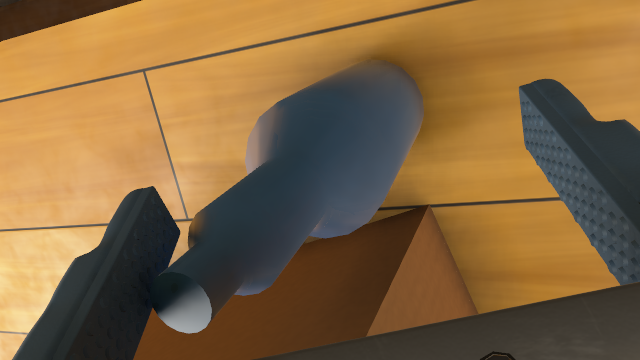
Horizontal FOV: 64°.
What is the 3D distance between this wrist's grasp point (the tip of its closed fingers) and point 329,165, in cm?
4.3

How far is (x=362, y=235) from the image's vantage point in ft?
1.170

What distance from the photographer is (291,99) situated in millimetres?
219

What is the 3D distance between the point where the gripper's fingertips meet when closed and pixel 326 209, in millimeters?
46

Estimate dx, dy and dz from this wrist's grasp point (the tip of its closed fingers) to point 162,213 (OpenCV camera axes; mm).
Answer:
(-53, 15, 3)

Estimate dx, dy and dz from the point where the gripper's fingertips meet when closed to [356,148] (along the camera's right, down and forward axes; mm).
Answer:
(11, -8, 52)

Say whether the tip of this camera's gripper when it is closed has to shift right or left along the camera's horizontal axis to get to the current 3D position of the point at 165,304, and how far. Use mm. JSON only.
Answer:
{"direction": "left", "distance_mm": 44}

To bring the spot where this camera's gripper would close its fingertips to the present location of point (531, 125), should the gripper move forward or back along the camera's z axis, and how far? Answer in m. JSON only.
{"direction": "back", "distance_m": 0.019}

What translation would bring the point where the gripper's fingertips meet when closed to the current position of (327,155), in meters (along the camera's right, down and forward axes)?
(-0.001, -0.005, 0.044)

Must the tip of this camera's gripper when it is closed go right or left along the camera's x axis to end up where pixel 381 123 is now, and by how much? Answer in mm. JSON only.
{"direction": "right", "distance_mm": 23}

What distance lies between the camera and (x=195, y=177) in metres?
0.423

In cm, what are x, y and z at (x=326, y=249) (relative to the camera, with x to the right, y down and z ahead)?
(0.5, 5.0, 36.4)

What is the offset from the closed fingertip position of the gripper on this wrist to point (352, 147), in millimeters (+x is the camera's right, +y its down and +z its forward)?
(9, -9, 51)

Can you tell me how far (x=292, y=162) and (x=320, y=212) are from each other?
2.1cm

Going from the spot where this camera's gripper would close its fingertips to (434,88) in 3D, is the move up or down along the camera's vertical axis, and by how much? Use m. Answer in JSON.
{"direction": "up", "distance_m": 0.055}

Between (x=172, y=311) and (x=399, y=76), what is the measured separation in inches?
8.63

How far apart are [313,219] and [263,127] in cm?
5.8

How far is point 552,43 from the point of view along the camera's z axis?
0.294 meters

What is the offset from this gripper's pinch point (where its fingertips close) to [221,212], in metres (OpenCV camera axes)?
(-0.033, 0.014, -0.005)

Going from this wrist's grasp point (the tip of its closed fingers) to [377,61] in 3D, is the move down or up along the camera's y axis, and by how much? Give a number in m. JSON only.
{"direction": "up", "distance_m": 0.071}
